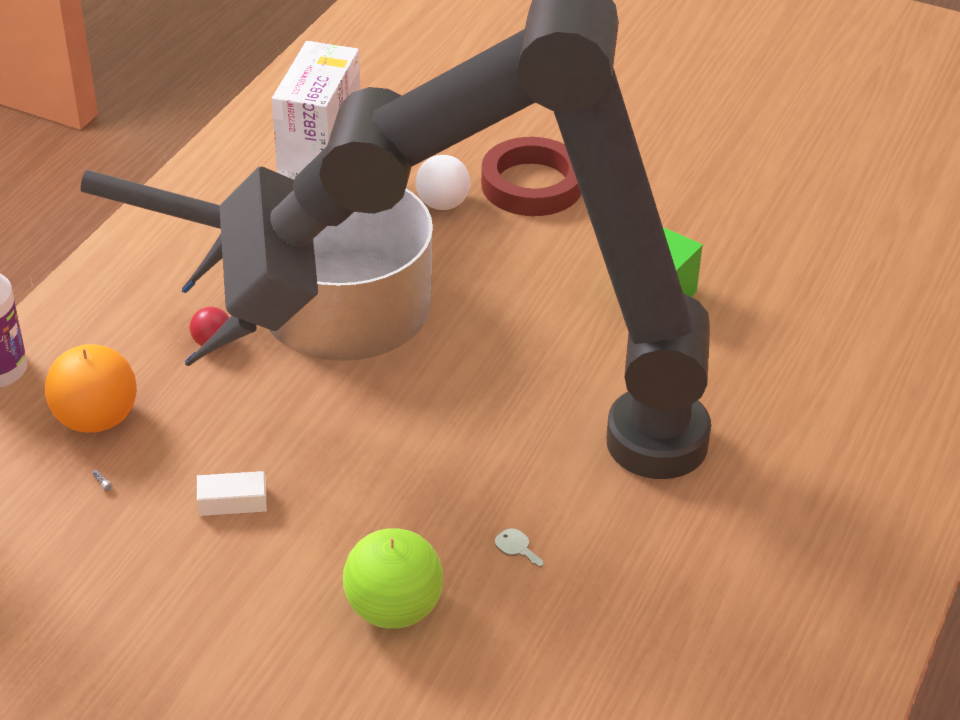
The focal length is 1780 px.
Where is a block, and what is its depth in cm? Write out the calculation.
Pixel: (231, 493)
Edges: (197, 495), (265, 491)
Size in pixels = √((265 − 197)² + (495 − 491)²) = 68 px
True size ≈ 5.8 cm
Depth = focal length × true size / size in pixels = 1780 × 5.8 / 68 = 151.8 cm
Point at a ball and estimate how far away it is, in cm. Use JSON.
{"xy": [442, 182], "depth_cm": 181.5}
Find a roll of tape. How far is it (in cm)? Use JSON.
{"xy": [529, 196], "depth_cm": 183.5}
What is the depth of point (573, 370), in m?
1.677
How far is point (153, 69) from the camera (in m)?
3.118
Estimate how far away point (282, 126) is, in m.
1.750
